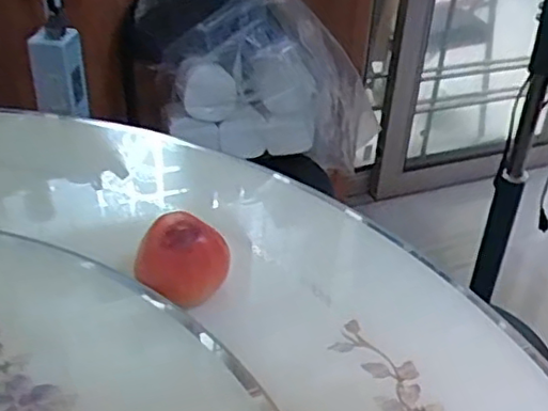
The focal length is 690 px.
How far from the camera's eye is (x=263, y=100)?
4.297 ft

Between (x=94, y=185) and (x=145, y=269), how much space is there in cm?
101.5

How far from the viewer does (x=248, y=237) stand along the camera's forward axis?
5.793 ft

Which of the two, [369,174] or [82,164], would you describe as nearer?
[82,164]

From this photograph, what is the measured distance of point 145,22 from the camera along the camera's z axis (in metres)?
1.350

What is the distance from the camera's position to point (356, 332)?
582 mm

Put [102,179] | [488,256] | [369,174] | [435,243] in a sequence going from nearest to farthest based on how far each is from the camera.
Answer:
[488,256], [102,179], [369,174], [435,243]

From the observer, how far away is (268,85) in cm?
129.2

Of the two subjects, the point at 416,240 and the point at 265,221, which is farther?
the point at 416,240

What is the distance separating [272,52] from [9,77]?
0.464 m

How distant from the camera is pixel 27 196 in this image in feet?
4.624

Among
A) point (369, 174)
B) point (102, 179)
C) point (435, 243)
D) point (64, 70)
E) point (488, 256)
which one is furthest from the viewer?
point (435, 243)

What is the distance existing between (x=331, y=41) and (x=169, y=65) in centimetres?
33.0

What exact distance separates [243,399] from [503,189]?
2.988 ft

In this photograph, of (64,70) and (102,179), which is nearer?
(64,70)

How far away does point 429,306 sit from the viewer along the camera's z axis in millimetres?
1997

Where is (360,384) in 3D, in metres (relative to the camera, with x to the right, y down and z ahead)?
(0.067, 0.138, 0.528)

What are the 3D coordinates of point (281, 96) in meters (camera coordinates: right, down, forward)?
(0.014, -0.207, 1.311)

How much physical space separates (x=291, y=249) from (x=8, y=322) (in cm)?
132.4

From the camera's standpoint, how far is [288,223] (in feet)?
5.840

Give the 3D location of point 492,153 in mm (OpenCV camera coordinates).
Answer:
(683, -163, 2118)

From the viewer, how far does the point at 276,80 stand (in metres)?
1.289

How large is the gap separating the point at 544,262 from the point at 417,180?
46.8cm
